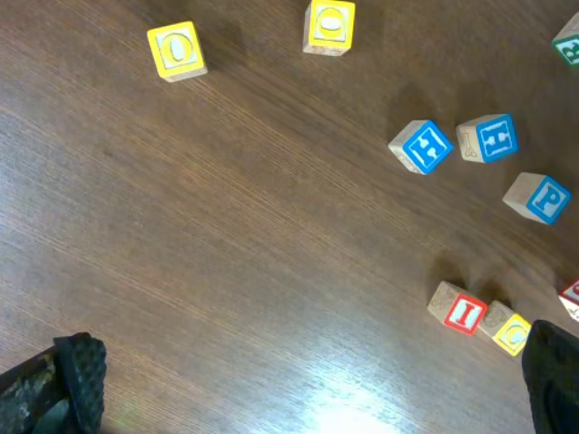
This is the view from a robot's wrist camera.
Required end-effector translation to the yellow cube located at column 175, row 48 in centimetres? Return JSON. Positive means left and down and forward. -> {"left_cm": 8.2, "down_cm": -5.2, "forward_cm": 21.2}
